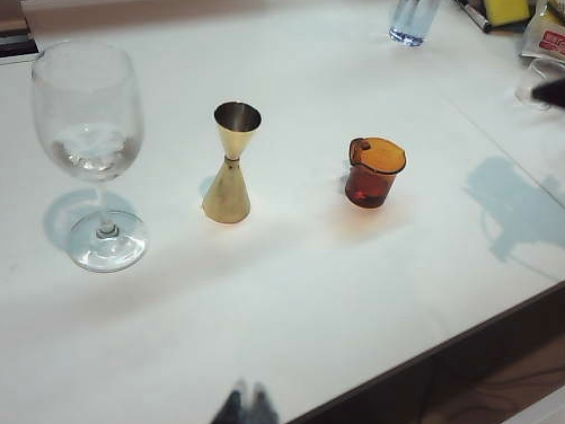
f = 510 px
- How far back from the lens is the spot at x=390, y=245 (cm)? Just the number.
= 56
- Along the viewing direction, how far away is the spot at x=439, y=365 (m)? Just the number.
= 1.21
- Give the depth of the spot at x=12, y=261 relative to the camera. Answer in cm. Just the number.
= 48
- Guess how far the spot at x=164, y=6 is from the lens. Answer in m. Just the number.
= 0.81
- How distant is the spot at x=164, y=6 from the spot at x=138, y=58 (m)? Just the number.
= 0.15
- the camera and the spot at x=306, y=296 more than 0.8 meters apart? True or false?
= False.
